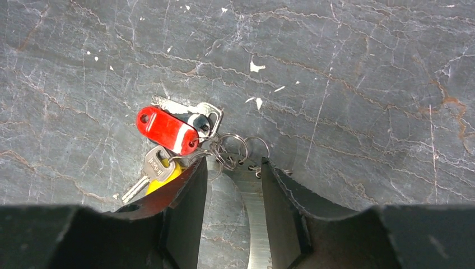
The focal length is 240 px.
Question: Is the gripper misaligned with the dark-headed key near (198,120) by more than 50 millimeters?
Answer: no

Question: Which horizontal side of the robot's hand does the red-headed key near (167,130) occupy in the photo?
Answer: left

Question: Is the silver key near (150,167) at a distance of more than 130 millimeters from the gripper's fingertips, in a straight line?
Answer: no

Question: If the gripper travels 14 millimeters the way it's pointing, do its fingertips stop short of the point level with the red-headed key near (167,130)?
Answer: yes

